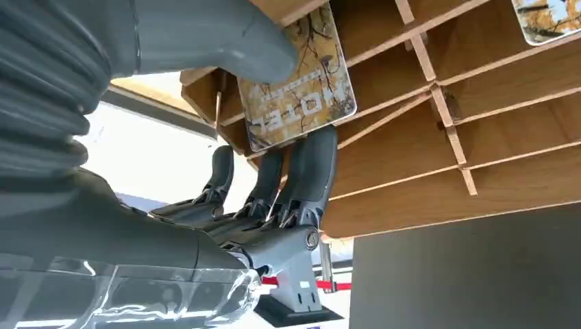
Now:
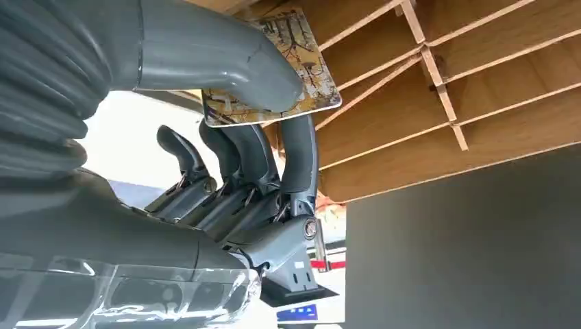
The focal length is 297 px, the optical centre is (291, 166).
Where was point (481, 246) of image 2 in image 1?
[489, 298]
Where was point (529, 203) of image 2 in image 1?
[545, 256]
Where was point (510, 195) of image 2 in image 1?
[524, 244]
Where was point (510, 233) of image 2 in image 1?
[523, 287]
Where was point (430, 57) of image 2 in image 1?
[441, 97]
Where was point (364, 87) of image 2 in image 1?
[371, 120]
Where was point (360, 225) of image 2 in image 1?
[361, 259]
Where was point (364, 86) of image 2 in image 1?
[372, 119]
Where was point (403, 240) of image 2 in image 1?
[405, 282]
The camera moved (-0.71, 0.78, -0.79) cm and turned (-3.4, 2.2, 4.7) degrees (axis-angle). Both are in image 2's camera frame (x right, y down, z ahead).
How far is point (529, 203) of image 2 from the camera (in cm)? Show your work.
Same point in image 1: (545, 256)
Lens distortion: small
With the camera's turn undone = (545, 256) rotated by (3.4, -2.2, -4.7) degrees = (528, 215)
Shift in y = 215 - 203 = 12 px
Pixels from centre = 215 - 166 = 49 px
Depth = (focal length × move down - pixels from centre × move ahead) / shift = (297 × 0.78 - 49 × (-0.79)) / 12 = (231.66 - (-38.71)) / 12 = 270.37 / 12 = 22.5 cm
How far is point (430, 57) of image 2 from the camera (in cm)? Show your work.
Same point in image 1: (441, 97)
Lens distortion: small
With the camera's turn undone = (441, 97) rotated by (3.4, -2.2, -4.7) degrees = (423, 68)
Shift in y = 68 - 57 = 11 px
Pixels from centre = 68 - 166 = -98 px
Depth = (focal length × move down - pixels from centre × move ahead) / shift = (297 × 0.78 - (-98) × (-0.79)) / 11 = (231.66 - 77.42) / 11 = 154.24 / 11 = 14.0 cm
